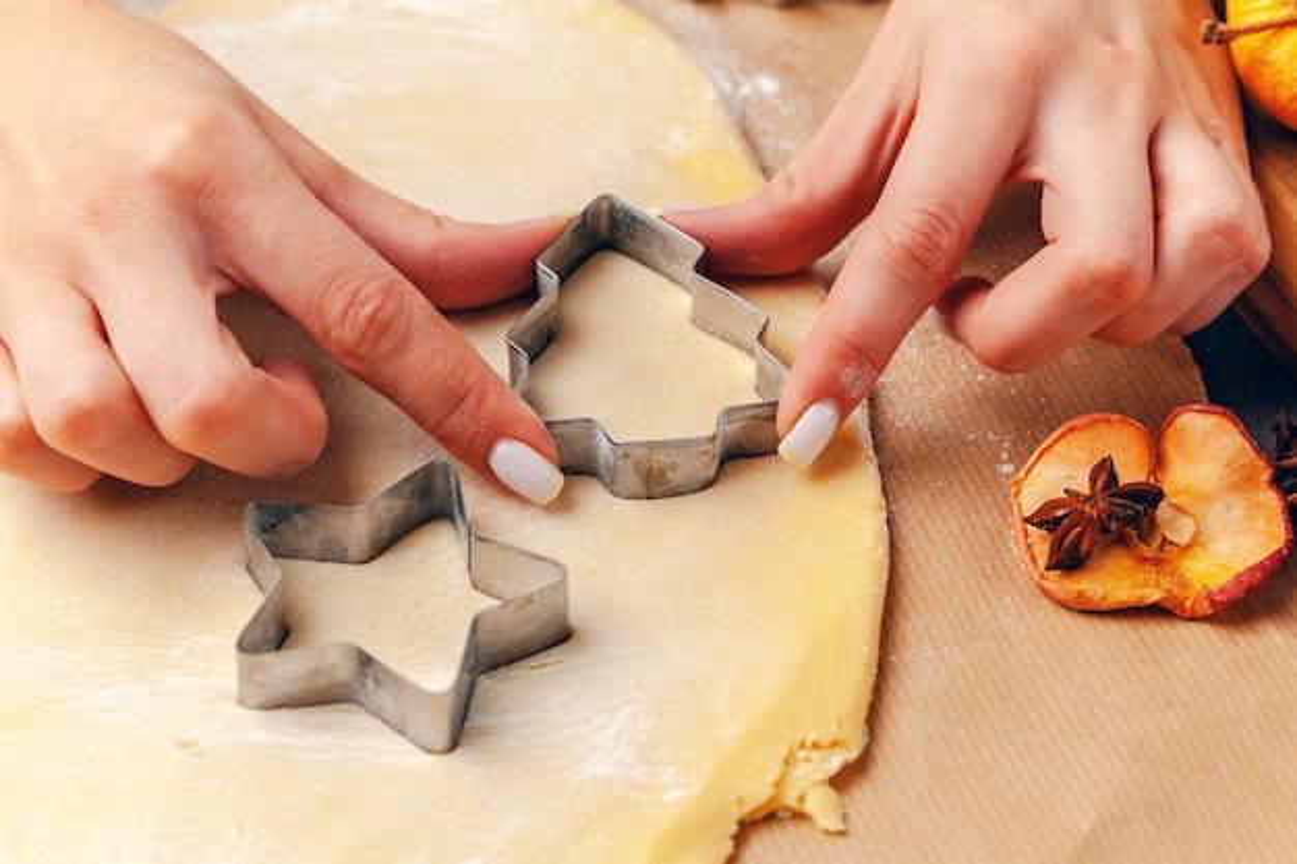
what is distance of the star anise seen at <1094, 514> to the camera
0.430 m
Camera-to-dried apple slice range?
0.436 m
If I drew a straight line from the dried apple slice seen at <1182, 529> to the metal cookie cutter seen at <351, 664>, how long would it be?
0.173 m
Is it the case that the metal cookie cutter seen at <351, 664> lies farther from the camera than the spot at <792, 59>?
no
Looking at this photo, what's the depth of the spot at <9, 311>?
0.417 m
What's the camera depth reading for the spot at <34, 295>?
0.414 m
Range to the spot at <620, 668>?
0.412 m
Measure how far the star anise seen at <1094, 514> and the spot at <9, 311> are from each other.
0.223 m
